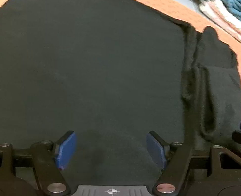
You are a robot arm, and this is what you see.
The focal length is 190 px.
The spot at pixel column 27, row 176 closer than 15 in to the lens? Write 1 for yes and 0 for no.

1

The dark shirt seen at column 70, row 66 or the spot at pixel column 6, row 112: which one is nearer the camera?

The spot at pixel column 6, row 112.

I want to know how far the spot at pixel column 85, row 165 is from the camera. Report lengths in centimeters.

About 20.6 cm.

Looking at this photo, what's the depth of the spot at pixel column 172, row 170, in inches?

About 2.9 in.

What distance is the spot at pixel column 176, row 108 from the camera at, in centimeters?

About 29.7 cm.

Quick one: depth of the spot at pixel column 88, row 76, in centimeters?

About 25.8 cm.

